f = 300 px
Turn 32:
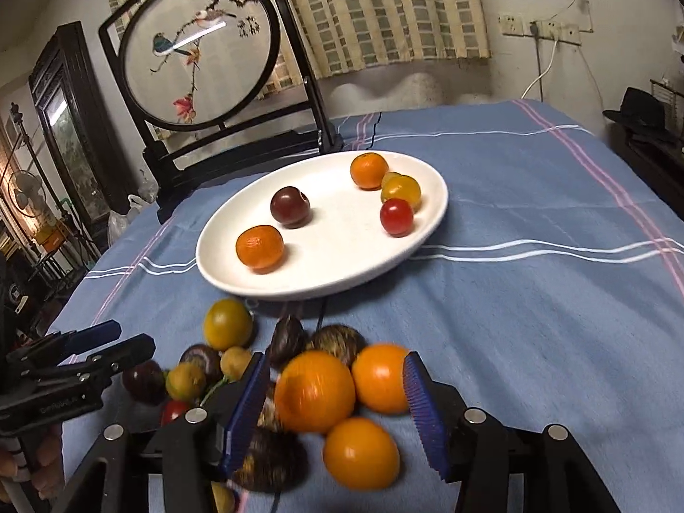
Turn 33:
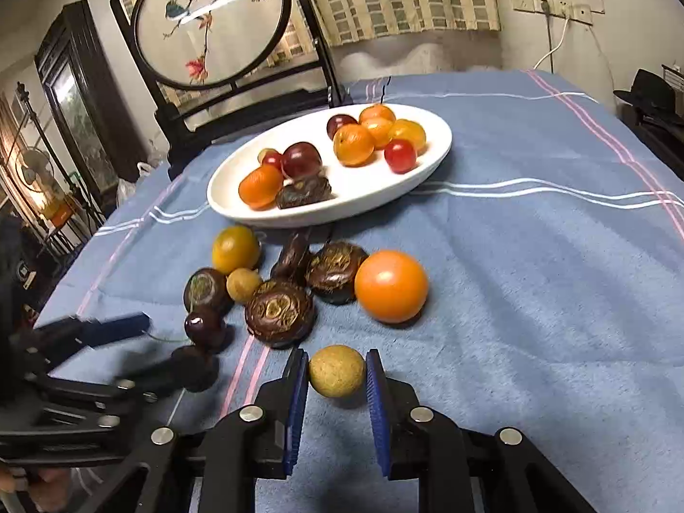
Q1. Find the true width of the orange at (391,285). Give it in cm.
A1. Around 3.9 cm, I'd say.

